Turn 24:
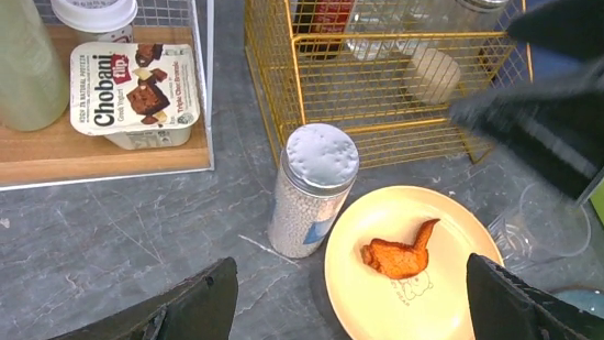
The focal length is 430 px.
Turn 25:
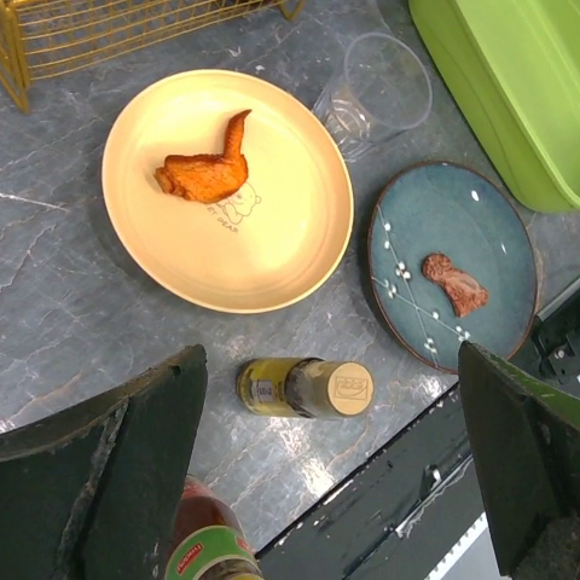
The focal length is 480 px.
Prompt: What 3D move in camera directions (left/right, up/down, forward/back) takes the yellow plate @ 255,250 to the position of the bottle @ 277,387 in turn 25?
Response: right 3.0cm, down 9.3cm, back 9.9cm

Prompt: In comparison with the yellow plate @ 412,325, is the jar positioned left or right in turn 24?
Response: left

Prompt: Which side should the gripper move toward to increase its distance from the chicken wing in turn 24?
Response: left

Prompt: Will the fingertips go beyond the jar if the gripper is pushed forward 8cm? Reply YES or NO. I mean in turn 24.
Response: NO

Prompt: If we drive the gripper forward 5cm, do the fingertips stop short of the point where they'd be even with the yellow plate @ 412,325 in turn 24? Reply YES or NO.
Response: YES

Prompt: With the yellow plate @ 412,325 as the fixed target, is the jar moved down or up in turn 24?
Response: down

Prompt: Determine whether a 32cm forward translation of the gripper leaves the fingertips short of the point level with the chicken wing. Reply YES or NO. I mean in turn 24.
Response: NO

